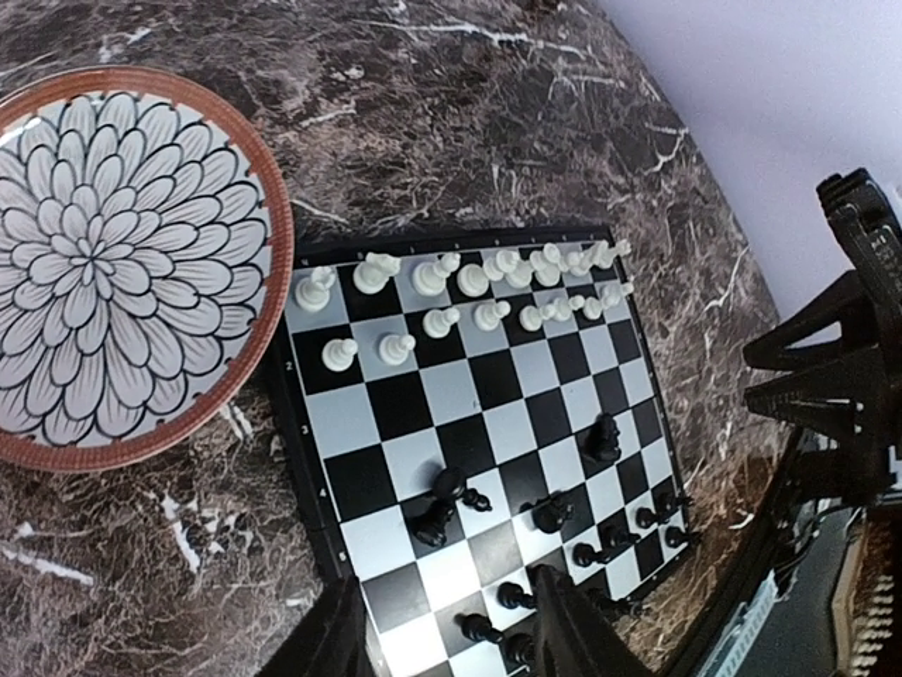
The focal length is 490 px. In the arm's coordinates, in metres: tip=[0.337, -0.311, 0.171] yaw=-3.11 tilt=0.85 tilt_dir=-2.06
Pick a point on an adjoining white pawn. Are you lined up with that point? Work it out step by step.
Adjoining white pawn: at (340, 351)
Where the gripper would land if it went straight down: (296, 528)
Offset right in the image ~ 0.013 m
Offset up in the image ~ 0.087 m
Image right, in the arm's axes = (cos(yaw), sin(yaw)) = (cos(-3.11), sin(-3.11)) = (-1.000, -0.032)
Image up, in the arm's axes = (-sin(yaw), cos(yaw)) = (0.032, -1.000)
Move = offset right * image right + offset up * image up = 0.013 * (-1.000, -0.032) + 0.087 * (0.032, -1.000) = (-0.010, -0.087) m
Target = tip + move = (0.337, -0.311) + (-0.010, -0.087) = (0.327, -0.398) m
Length of the move = sqrt((-0.010)**2 + (-0.087)**2) = 0.088 m
Lined up (within 0.02 m)? 0.088 >= 0.02, so no
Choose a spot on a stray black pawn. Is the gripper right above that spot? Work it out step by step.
Stray black pawn: at (477, 628)
Where the gripper would land if it went straight down: (296, 528)
Offset right in the image ~ 0.092 m
Offset up in the image ~ -0.059 m
Image right, in the arm's axes = (cos(yaw), sin(yaw)) = (cos(-3.11), sin(-3.11)) = (-1.000, -0.032)
Image up, in the arm's axes = (-sin(yaw), cos(yaw)) = (0.032, -1.000)
Move = offset right * image right + offset up * image up = 0.092 * (-1.000, -0.032) + (-0.059) * (0.032, -1.000) = (-0.094, 0.056) m
Target = tip + move = (0.337, -0.311) + (-0.094, 0.056) = (0.243, -0.255) m
Length of the move = sqrt((-0.094)**2 + 0.056**2) = 0.109 m
Lined up (within 0.02 m)? 0.109 >= 0.02, so no
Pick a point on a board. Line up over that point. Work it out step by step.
Board: at (499, 405)
Where the gripper would land if it went straight down: (296, 528)
Offset right in the image ~ 0.111 m
Offset up in the image ~ 0.069 m
Image right, in the arm's axes = (cos(yaw), sin(yaw)) = (cos(-3.11), sin(-3.11)) = (-1.000, -0.032)
Image up, in the arm's axes = (-sin(yaw), cos(yaw)) = (0.032, -1.000)
Move = offset right * image right + offset up * image up = 0.111 * (-1.000, -0.032) + 0.069 * (0.032, -1.000) = (-0.109, -0.073) m
Target = tip + move = (0.337, -0.311) + (-0.109, -0.073) = (0.228, -0.384) m
Length of the move = sqrt((-0.109)**2 + (-0.073)**2) = 0.131 m
Lined up to begin with (within 0.02 m)? 0.131 >= 0.02, so no
